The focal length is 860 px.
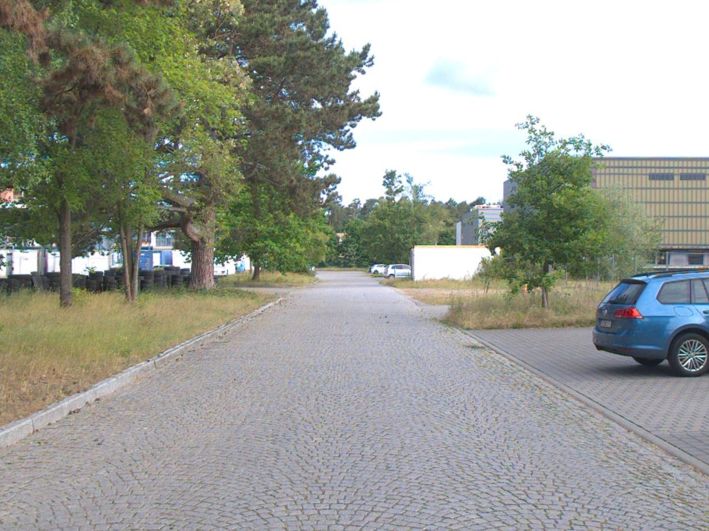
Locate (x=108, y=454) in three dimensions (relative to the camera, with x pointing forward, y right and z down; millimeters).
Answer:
(7181, -2065, 1516)

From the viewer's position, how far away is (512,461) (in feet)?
22.7

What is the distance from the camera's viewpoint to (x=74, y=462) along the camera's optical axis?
6.90m

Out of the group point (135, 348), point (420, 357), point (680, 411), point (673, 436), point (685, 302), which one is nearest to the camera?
point (673, 436)

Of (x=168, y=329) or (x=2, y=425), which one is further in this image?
(x=168, y=329)

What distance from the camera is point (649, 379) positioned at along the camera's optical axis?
40.4ft

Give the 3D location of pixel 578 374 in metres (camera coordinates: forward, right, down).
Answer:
(13.22, 3.44, 1.60)

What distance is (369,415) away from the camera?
8950 millimetres

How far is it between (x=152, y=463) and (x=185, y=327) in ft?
39.3

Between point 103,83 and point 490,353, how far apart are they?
29.0ft

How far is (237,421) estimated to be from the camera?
855 centimetres

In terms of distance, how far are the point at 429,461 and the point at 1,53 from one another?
40.2 ft

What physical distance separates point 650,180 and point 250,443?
73.4 metres

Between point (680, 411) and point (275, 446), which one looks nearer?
point (275, 446)

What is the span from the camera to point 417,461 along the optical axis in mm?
6825

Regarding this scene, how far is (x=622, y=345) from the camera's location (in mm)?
12878

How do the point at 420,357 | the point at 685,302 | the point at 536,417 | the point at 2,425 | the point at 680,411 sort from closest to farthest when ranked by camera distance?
the point at 2,425
the point at 536,417
the point at 680,411
the point at 685,302
the point at 420,357

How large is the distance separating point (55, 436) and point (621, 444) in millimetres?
5324

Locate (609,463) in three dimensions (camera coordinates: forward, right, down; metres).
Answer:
(7.16, 2.13, 1.57)

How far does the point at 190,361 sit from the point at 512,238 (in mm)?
11611

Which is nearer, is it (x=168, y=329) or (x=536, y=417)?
(x=536, y=417)

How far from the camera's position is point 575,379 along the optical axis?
12.7 meters

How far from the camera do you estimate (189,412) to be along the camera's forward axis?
9133 millimetres
